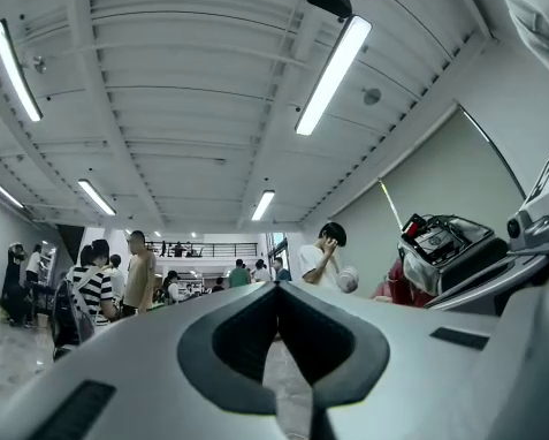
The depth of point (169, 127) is 170.4 centimeters.
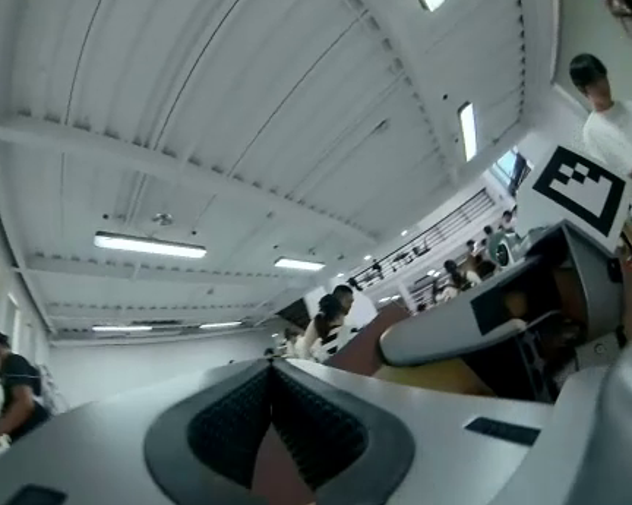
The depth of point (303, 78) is 144.9 centimeters.
